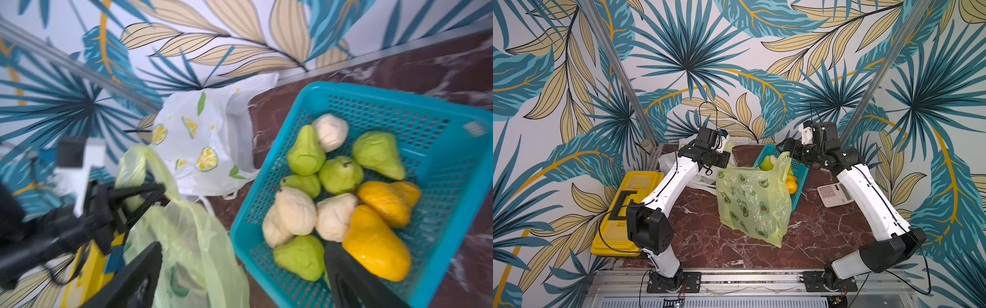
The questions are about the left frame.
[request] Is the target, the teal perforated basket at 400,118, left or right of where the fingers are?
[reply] right
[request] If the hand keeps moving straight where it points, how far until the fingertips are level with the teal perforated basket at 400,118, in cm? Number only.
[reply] 21.3
